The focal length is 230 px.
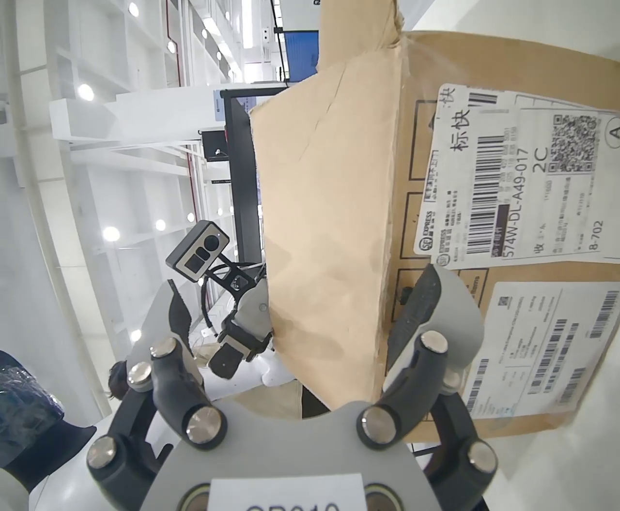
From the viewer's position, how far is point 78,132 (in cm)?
261.9

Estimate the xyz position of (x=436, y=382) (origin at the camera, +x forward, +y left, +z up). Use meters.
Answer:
(0.065, -0.037, -0.038)

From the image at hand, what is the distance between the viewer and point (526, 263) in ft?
0.39

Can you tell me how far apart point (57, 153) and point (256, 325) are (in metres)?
4.08

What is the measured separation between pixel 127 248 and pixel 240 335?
4.53 meters

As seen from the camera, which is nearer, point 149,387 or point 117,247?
point 149,387

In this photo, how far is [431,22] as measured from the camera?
0.33 meters

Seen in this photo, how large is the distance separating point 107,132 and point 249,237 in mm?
3466

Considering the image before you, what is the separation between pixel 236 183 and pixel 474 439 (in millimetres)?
927

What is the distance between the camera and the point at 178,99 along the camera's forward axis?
2.92m

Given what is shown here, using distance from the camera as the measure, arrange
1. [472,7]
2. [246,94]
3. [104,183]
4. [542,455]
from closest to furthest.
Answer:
[542,455] < [472,7] < [246,94] < [104,183]

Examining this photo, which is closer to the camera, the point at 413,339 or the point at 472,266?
the point at 413,339

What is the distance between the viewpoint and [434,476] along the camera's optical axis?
2.48 inches

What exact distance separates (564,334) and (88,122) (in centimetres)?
420.8

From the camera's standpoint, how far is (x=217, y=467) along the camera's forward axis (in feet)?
0.17

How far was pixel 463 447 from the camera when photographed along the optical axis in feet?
0.21

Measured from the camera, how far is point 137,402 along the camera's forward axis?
0.237ft

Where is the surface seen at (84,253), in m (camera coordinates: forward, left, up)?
(2.972, 2.970, -0.042)

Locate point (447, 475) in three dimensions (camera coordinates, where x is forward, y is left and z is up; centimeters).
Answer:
(6.0, -3.8, -6.2)

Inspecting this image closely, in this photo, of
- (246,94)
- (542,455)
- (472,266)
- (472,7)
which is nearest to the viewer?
(472,266)

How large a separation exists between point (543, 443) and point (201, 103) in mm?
3787

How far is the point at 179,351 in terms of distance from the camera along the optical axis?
79 millimetres

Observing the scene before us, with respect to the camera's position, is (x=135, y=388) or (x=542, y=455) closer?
(x=135, y=388)
